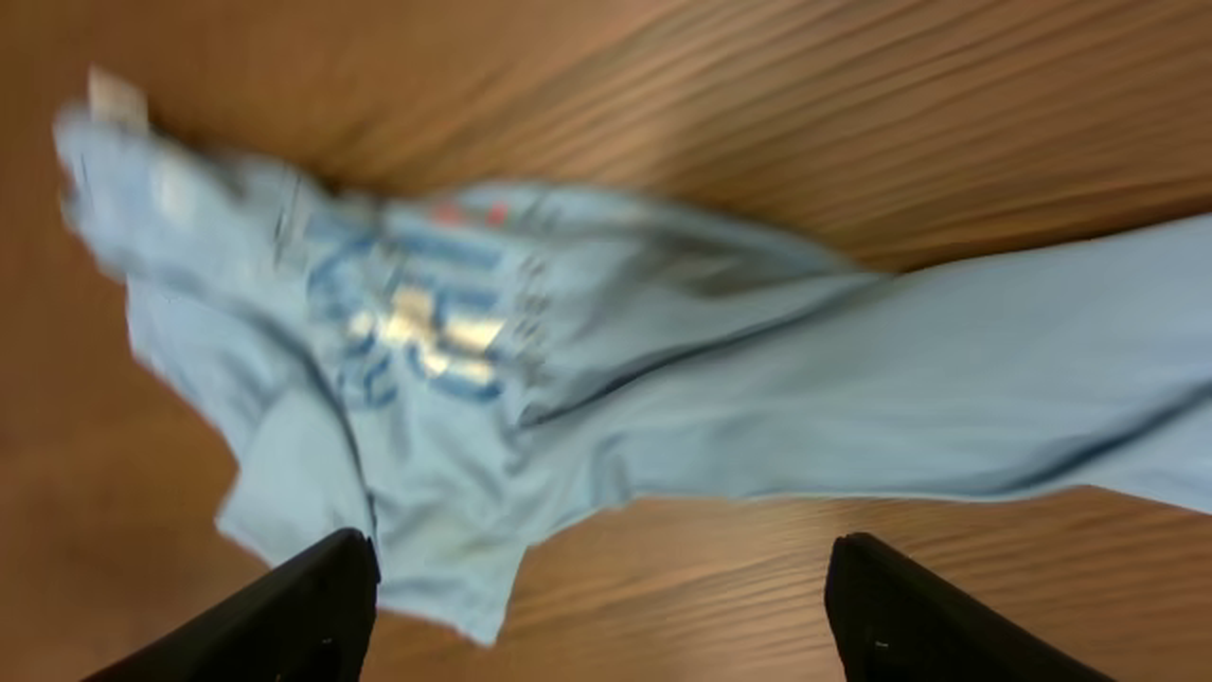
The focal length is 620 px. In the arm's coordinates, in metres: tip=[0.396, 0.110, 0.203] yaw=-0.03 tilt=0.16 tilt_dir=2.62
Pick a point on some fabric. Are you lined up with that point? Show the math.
Fabric: at (489, 358)
Where the gripper would land: (664, 263)
Offset right in the image ≈ -0.086 m
Offset up in the image ≈ -0.053 m
Image right, in the arm's axes = (cos(yaw), sin(yaw)) = (cos(-0.03), sin(-0.03)) = (1.000, -0.030)
Image up, in the arm's axes = (-sin(yaw), cos(yaw)) = (0.030, 1.000)
Move = offset right * image right + offset up * image up = -0.086 * (1.000, -0.030) + (-0.053) * (0.030, 1.000) = (-0.088, -0.050) m
Target = tip + move = (0.396, 0.110) + (-0.088, -0.050) = (0.308, 0.060) m
Distance to move = sqrt((-0.088)^2 + (-0.050)^2) = 0.101 m
Lined up (within 0.02 m)? 0.101 >= 0.02, so no
